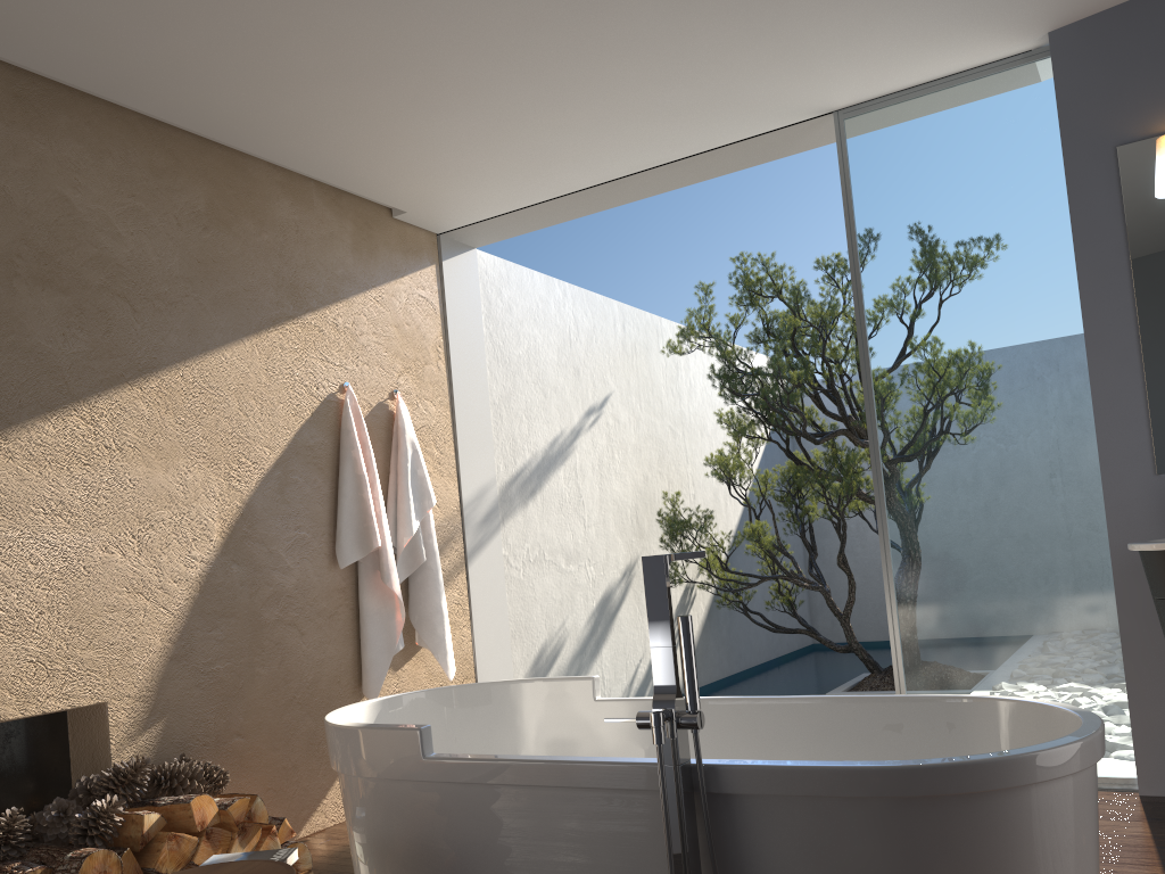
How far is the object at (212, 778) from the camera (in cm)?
378.2
